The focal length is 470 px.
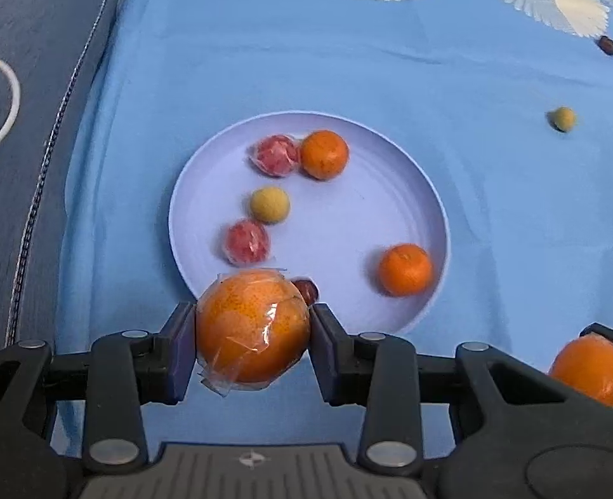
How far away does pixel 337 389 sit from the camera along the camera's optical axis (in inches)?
4.00

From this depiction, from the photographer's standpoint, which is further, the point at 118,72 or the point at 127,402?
the point at 118,72

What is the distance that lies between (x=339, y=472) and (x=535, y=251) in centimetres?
36.2

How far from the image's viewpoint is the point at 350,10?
0.49 meters

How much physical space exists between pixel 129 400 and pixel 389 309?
0.867ft

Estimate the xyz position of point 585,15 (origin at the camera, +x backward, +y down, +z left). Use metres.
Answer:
(-0.572, -0.341, -0.445)

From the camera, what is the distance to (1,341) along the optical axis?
0.22m

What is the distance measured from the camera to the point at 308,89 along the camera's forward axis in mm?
420

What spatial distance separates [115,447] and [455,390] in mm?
69

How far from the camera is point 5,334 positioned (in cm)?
22.0

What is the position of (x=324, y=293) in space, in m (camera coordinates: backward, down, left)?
(-0.324, 0.030, -0.013)

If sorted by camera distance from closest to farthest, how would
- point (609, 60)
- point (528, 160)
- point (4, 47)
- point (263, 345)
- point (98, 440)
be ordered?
point (98, 440) → point (263, 345) → point (4, 47) → point (528, 160) → point (609, 60)

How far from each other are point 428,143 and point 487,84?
0.13 m

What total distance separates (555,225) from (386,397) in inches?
14.70

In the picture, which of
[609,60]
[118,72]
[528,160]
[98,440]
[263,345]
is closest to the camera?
[98,440]

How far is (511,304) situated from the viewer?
0.34 meters

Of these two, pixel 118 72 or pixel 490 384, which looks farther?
pixel 118 72

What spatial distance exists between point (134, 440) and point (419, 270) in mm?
271

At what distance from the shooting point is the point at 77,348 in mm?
266

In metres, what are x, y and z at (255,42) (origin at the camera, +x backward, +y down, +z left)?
(-0.441, -0.207, 0.049)

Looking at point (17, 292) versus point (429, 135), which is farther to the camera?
point (429, 135)

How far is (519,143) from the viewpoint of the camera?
0.43 m

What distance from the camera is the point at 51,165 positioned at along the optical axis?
298 mm
